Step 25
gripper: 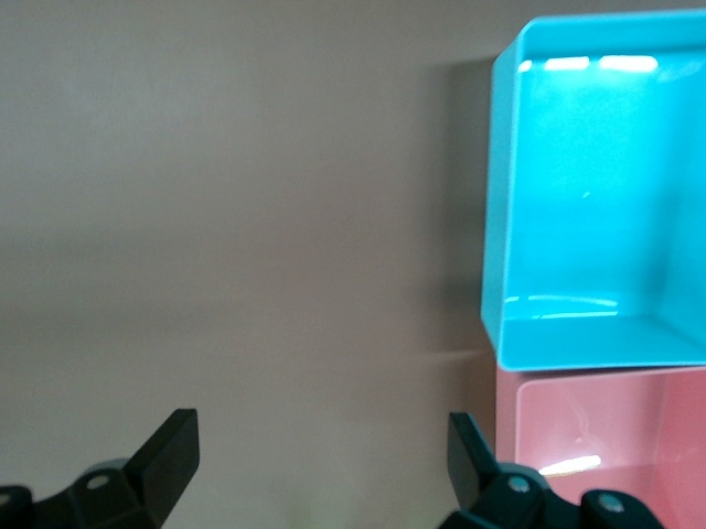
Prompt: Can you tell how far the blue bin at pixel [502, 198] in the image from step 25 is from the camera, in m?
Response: 0.407 m

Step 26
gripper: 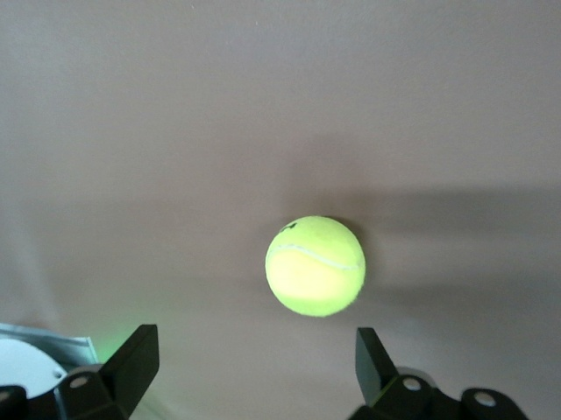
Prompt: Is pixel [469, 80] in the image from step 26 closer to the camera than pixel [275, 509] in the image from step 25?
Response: yes

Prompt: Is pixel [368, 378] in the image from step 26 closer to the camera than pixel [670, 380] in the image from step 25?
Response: yes

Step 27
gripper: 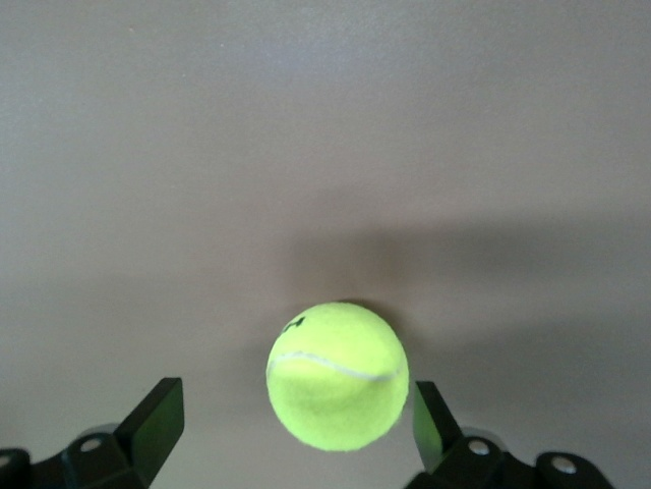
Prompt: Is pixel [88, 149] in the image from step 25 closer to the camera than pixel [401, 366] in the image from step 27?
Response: no

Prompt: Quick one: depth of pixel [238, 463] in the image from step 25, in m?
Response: 0.571 m

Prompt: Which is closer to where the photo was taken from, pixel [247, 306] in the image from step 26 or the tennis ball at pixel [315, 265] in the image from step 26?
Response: the tennis ball at pixel [315, 265] in the image from step 26

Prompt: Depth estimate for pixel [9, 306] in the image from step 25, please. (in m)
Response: 0.507 m

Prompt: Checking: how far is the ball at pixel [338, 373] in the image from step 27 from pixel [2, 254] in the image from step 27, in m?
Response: 0.235 m

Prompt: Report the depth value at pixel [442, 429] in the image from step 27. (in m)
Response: 0.115 m

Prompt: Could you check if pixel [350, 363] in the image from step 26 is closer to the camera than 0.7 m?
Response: yes

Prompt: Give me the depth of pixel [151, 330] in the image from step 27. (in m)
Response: 0.238 m

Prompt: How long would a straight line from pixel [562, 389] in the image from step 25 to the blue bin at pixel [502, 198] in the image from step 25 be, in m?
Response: 0.290 m

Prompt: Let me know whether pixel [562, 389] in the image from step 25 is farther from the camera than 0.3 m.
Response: yes

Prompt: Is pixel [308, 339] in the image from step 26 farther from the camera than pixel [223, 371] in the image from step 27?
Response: yes

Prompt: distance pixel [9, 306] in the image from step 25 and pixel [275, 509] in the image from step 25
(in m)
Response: 0.429 m

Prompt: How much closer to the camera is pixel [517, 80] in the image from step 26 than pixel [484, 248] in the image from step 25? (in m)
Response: 0.300 m

